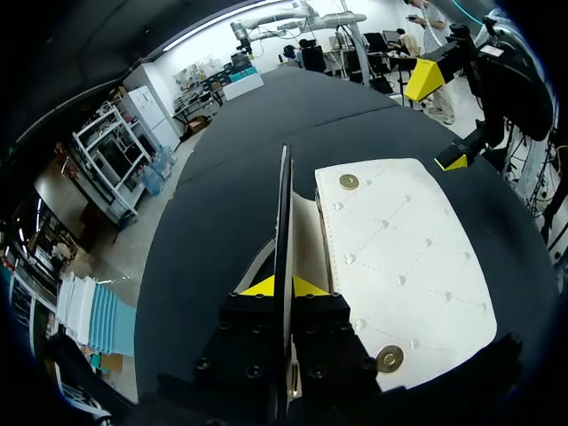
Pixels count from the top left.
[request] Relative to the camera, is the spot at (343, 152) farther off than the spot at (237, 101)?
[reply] Nope.
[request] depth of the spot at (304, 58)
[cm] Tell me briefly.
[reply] 326.4cm, roughly.
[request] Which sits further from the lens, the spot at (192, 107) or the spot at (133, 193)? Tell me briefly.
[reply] The spot at (192, 107), it's more distant.
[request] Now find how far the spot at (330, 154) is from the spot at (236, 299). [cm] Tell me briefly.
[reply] Around 29.7cm.
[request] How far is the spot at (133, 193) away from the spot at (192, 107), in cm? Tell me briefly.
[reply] Best guess: 307.5cm.
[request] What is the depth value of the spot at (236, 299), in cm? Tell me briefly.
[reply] Looks like 8.4cm.
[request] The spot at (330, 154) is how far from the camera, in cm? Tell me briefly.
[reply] Looks like 32.0cm.
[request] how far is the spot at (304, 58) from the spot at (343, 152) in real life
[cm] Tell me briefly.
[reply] Close to 454.4cm.
